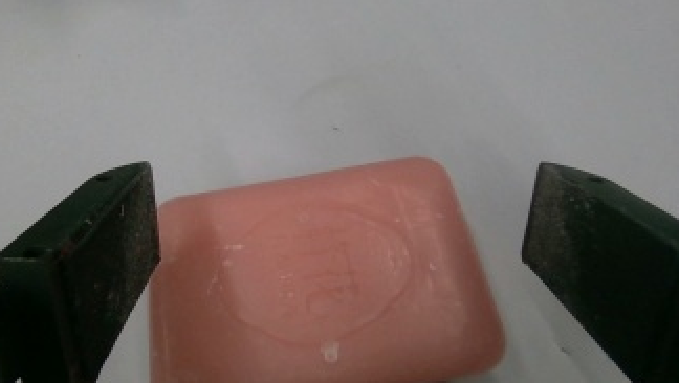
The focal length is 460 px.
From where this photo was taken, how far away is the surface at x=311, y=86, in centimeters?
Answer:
Maybe 16.3 centimeters.
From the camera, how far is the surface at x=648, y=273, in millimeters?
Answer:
Its depth is about 72 millimeters.
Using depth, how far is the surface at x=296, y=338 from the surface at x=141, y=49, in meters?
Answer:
Somewhere around 0.131 meters.
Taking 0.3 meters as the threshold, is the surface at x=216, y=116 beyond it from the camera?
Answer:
No.
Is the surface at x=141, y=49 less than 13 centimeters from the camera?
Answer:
No.
